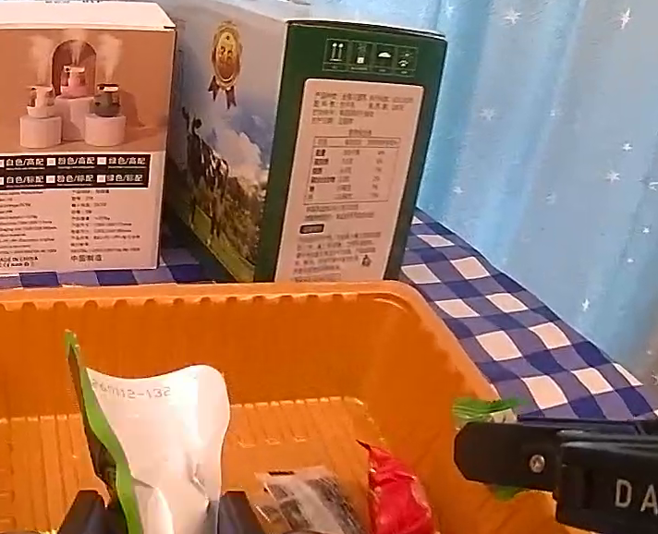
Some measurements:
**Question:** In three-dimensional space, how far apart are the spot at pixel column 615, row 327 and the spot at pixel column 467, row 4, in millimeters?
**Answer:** roughly 574 mm

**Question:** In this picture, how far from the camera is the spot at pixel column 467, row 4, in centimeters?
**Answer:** roughly 80.6 cm

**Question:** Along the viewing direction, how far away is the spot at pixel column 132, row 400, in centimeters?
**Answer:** roughly 15.2 cm

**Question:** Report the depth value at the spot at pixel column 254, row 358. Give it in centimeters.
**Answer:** roughly 37.7 cm

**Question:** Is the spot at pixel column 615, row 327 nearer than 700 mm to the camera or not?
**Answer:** no

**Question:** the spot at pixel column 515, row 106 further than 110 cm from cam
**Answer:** no

